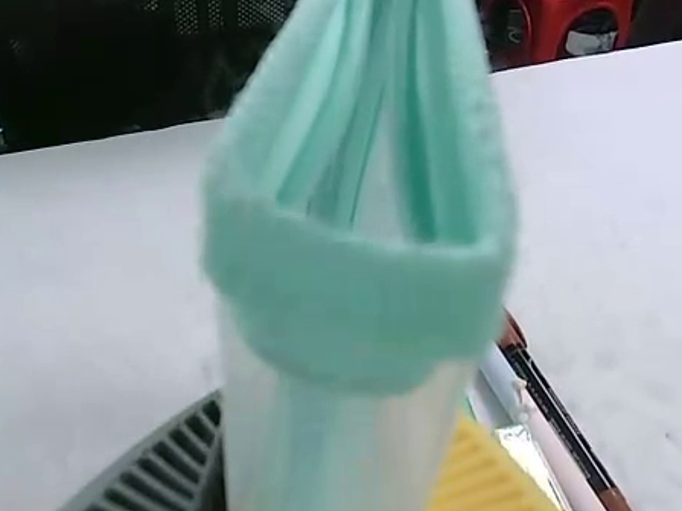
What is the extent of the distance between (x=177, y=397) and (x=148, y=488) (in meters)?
0.202

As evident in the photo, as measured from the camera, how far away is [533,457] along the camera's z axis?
0.902 feet

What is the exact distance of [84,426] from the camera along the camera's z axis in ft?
0.929

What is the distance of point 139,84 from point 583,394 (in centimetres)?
45.8

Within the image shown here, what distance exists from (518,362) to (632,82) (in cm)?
30.9

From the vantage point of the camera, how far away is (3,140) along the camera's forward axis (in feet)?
2.138

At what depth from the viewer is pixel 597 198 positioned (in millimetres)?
419

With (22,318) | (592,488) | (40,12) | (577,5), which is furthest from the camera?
(577,5)

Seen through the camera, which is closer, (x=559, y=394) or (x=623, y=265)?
(x=559, y=394)

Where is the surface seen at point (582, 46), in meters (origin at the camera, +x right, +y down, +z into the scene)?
(0.520, -0.453, 1.536)

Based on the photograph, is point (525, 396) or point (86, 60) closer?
point (525, 396)

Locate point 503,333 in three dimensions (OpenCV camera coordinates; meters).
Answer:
(0.075, 0.037, 0.325)

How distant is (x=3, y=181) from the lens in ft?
1.360

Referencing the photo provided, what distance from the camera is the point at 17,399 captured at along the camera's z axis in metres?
0.293

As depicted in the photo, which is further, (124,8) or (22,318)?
(124,8)

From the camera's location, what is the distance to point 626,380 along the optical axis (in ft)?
1.029

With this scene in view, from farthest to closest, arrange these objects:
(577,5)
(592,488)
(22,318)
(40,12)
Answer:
1. (577,5)
2. (40,12)
3. (22,318)
4. (592,488)

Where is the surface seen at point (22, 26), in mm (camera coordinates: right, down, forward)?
(-256, -184, 544)

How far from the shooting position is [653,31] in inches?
67.16

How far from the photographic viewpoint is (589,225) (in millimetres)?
398

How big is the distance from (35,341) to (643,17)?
5.825 ft

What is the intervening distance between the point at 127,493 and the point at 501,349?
0.246 m

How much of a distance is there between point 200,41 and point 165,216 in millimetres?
249
